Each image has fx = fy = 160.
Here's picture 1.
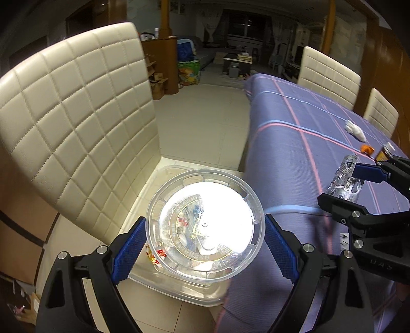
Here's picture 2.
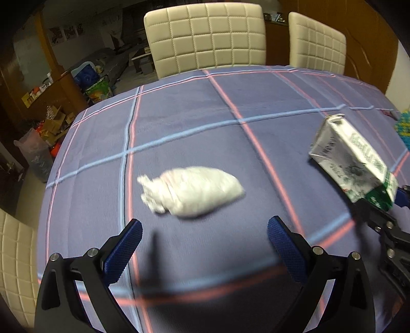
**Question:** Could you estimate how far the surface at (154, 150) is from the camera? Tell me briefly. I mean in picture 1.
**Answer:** About 52.3 centimeters from the camera.

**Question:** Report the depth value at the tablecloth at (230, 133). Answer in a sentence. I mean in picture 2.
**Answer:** I'd estimate 18.3 centimeters.

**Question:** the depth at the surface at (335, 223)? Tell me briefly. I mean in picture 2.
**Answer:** Close to 11.0 centimeters.

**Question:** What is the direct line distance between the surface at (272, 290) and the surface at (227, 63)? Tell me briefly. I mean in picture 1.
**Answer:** Around 349.2 centimeters, point to point.

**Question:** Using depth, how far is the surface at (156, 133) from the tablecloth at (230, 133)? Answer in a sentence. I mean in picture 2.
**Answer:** It's about 9.6 centimeters.

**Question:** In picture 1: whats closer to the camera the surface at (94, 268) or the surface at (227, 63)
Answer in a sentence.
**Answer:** Pretty sure it's the surface at (94, 268).

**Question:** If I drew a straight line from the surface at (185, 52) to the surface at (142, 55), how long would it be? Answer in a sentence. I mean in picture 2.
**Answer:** I get 267.7 centimeters.

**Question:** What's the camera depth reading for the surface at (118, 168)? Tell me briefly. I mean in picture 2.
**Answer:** Roughly 17.3 centimeters.

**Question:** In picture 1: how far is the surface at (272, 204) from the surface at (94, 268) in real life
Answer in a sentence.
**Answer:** It's about 16.8 centimeters.

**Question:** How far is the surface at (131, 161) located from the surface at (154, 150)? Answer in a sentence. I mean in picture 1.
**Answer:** They're about 12.5 centimeters apart.

